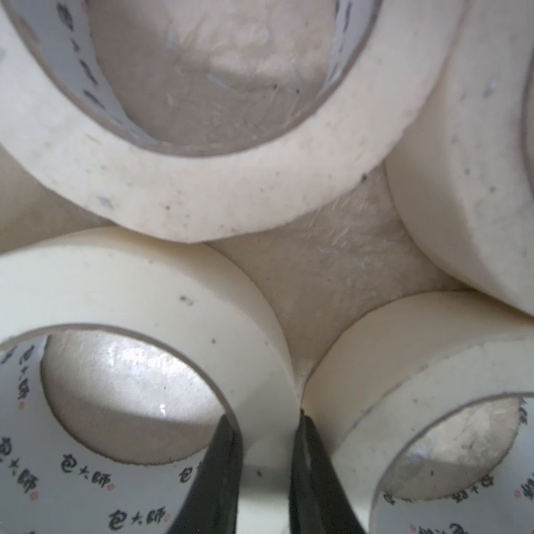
Under 3 centimeters from my fingertips to the roll at x=438, y=353? (yes/no)
Answer:
no
